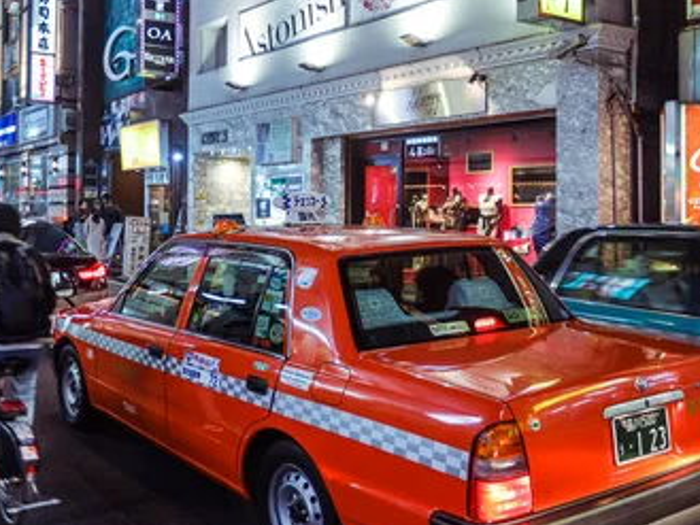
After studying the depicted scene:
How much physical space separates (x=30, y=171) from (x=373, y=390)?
1314 inches

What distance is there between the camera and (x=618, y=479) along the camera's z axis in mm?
3248

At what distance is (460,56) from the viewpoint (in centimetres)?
1212

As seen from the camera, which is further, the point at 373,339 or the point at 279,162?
the point at 279,162

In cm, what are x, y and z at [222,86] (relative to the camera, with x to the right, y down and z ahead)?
(-327, -452, 1870)

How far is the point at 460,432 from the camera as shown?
9.50ft

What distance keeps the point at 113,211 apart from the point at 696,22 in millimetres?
14496

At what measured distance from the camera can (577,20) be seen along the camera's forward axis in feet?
33.2

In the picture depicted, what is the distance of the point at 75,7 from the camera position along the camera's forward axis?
27.2 meters

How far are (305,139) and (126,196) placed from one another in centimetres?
1307

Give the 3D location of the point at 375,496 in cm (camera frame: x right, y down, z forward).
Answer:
(10, 96, 321)

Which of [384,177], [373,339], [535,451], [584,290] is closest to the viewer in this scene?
[535,451]

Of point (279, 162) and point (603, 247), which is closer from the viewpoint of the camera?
point (603, 247)

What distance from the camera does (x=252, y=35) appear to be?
1743 centimetres

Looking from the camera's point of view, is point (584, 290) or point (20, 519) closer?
point (20, 519)

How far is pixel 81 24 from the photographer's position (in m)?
26.5

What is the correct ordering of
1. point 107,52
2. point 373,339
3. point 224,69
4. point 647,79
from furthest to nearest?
point 107,52 → point 224,69 → point 647,79 → point 373,339

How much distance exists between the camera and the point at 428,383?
10.2 ft

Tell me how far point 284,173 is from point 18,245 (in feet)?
39.6

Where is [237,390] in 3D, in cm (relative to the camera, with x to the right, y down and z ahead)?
(-59, 66, 392)

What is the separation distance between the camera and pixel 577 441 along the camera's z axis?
309cm

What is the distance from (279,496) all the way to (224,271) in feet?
4.46

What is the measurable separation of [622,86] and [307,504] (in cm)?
892
